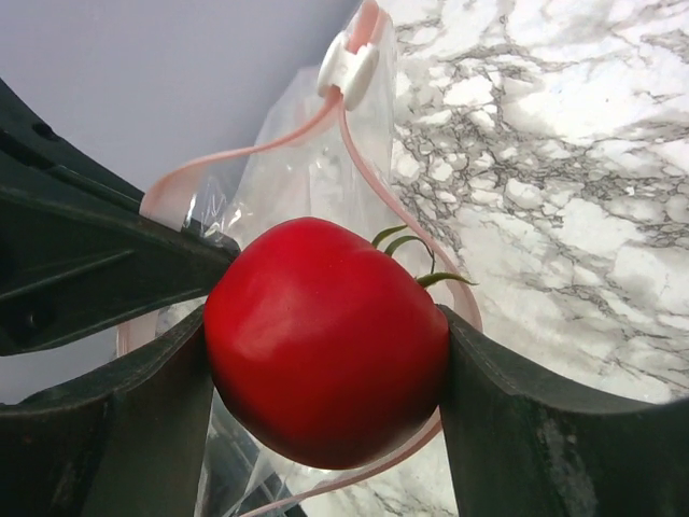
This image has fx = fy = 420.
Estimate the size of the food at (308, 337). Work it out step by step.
Real size ≈ 6.9 cm
Edges: (221, 281), (429, 415)
Size in the image = √((429 − 221)² + (415 − 281)²) = 247 px
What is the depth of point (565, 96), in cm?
39.7
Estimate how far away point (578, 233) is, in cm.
34.9
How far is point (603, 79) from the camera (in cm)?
38.1
